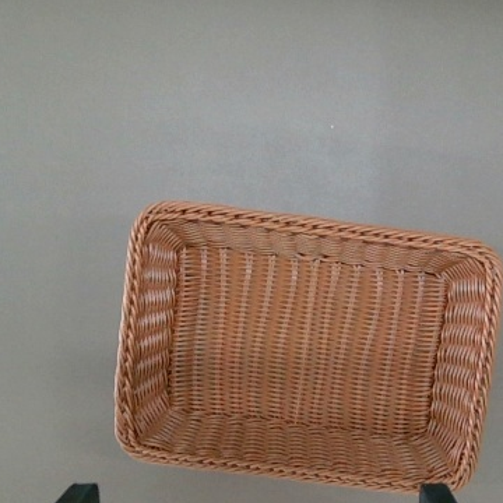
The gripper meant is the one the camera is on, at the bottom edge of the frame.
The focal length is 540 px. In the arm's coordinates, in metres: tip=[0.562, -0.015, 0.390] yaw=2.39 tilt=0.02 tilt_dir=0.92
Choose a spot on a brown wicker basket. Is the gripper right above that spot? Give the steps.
Brown wicker basket: pixel (308, 348)
Spot straight below the gripper: (284, 309)
Gap right in the picture ≈ 0.023 m
Gap up in the picture ≈ -0.041 m
Picture right, in the arm's axes = (cos(yaw), sin(yaw)) = (cos(2.39), sin(2.39)) = (-0.731, 0.683)
Picture up, in the arm's axes = (-sin(yaw), cos(yaw)) = (-0.683, -0.731)
Move = gap right × picture right + gap up × picture up = 0.023 × (-0.731, 0.683) + (-0.041) × (-0.683, -0.731) = (0.011, 0.046) m
New position = tip + move = (0.562, -0.015) + (0.011, 0.046) = (0.573, 0.031) m
Length of the move = √(0.011² + 0.046²) = 0.047 m
Lined up (within 0.02 m)? 0.047 ≥ 0.02, so no
